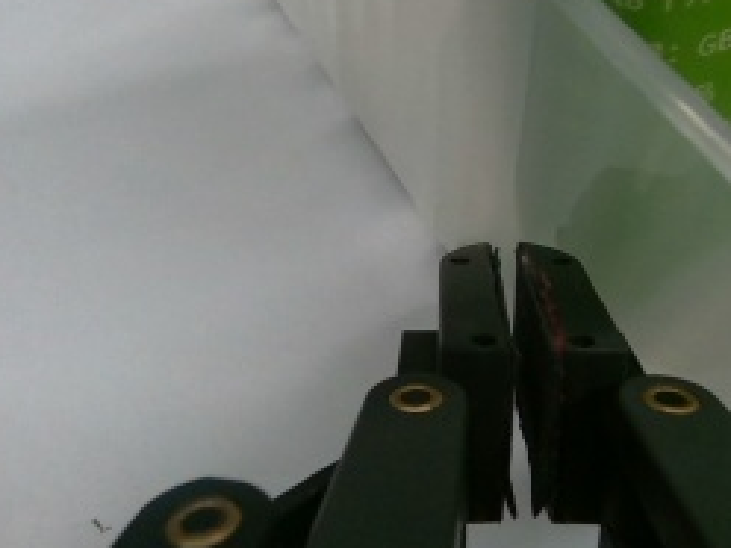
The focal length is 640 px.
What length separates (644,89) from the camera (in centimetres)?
6.1

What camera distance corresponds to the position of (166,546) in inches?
2.21

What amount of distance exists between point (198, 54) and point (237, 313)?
0.299 ft

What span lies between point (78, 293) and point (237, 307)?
37 millimetres

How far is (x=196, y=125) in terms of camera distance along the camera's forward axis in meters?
0.185

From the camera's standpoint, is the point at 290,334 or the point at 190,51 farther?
the point at 190,51

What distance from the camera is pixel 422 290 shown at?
15.6 centimetres

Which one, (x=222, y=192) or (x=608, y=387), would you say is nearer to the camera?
(x=608, y=387)

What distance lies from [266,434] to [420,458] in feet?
0.272

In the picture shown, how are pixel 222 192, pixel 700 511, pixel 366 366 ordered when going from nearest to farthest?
pixel 700 511 → pixel 366 366 → pixel 222 192

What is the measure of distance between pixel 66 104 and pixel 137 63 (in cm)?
2.4

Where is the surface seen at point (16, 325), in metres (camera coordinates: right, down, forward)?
(-0.078, 0.012, 0.154)

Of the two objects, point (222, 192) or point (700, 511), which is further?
point (222, 192)

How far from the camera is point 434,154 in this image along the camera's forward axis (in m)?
0.129

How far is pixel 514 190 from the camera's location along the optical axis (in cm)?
9.6

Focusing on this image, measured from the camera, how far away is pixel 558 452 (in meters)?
0.074

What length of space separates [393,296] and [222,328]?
0.040 meters

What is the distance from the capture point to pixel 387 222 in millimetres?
166

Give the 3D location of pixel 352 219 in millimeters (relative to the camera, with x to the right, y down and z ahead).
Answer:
(-3, -14, 167)

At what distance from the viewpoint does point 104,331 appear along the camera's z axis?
0.153m

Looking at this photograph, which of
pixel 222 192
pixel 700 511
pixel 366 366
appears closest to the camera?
pixel 700 511

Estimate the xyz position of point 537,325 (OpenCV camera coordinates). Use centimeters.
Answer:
(2.2, 0.7, 8.0)

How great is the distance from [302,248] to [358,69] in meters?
0.046
